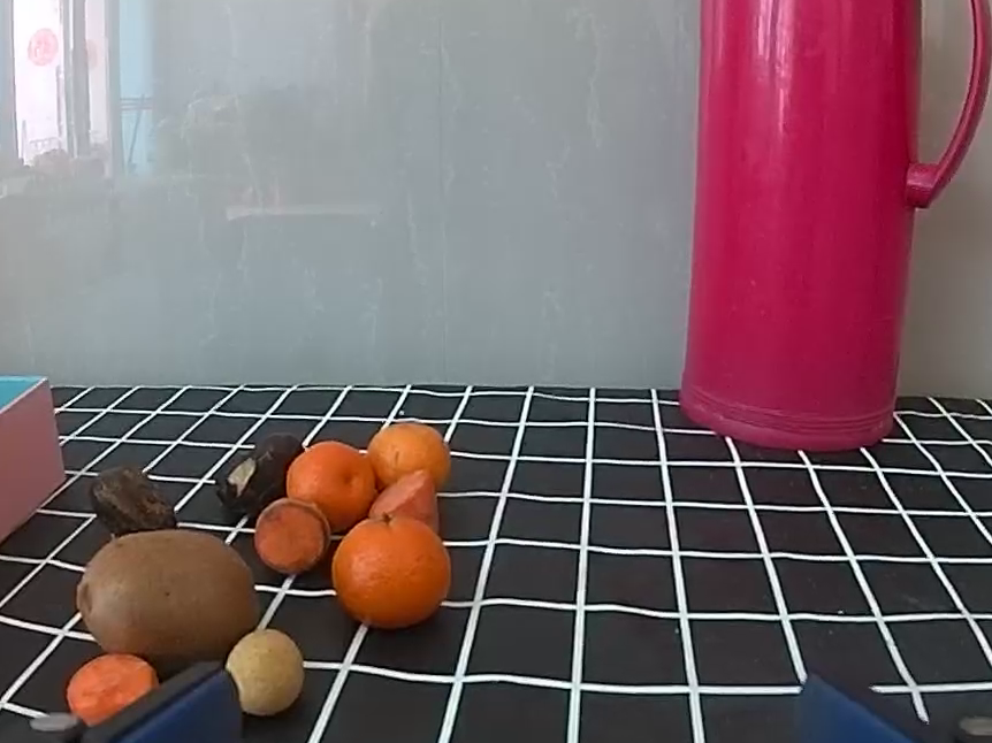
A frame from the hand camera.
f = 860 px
To bring the kiwi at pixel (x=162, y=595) into the middle of the view after focusing on the orange at pixel (x=393, y=569), should I tell the operator to pan right or left?
left
If a pointer landed on the orange at pixel (x=393, y=569) when it was meant for the kiwi, which direction would correct it, right or left?
left
